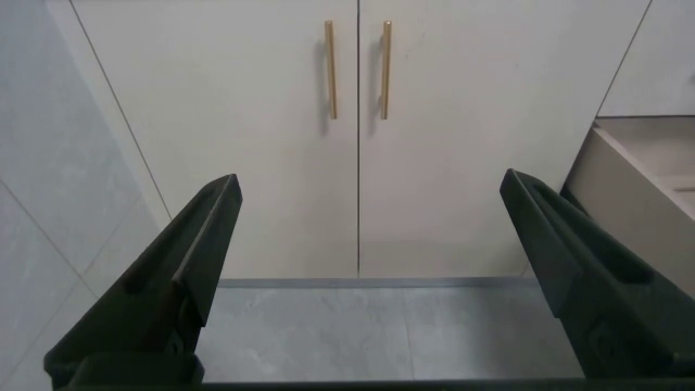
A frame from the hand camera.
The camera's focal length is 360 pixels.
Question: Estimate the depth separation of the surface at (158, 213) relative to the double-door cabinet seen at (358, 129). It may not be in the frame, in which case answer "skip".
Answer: ~4.7 inches

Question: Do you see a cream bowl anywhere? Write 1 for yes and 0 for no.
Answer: 0

